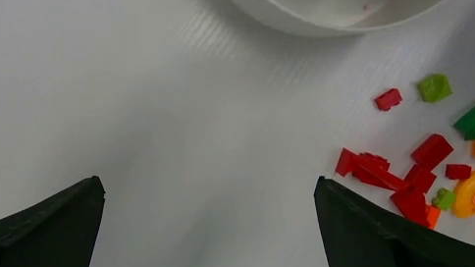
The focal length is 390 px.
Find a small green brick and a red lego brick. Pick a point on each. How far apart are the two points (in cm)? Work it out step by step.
Small green brick: at (435, 87), depth ≈ 27.6 cm
Red lego brick: at (435, 148), depth ≈ 28.3 cm
Gap in the image plane ≈ 4.4 cm
Depth gap = 28.3 − 27.6 = 0.7 cm
Straight-line distance = √(gap in the image plane² + depth gap²) = √(4.4² + 0.7²) = 4.5 cm
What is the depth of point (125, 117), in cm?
26.9
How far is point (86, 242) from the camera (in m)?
0.133
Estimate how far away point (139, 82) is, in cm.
26.5
